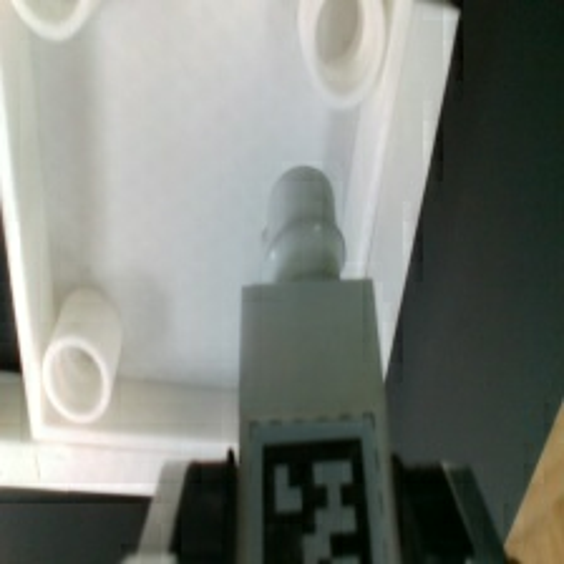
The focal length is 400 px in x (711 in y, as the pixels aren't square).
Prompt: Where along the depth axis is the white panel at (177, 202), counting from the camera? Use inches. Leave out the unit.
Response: 8.1

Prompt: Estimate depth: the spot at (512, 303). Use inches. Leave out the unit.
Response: 9.8

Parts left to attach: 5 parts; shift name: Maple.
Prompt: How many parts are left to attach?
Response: There are 5 parts left to attach.

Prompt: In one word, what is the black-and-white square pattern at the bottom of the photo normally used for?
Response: Tracking

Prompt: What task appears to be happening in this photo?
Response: The robot seems to be putting together a piece of model furniture.

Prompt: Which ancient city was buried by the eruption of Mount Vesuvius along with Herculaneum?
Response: Pompeii

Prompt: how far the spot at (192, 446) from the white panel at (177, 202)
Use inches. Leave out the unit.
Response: 3.0

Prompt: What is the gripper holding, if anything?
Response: A pale block with a rounded peg

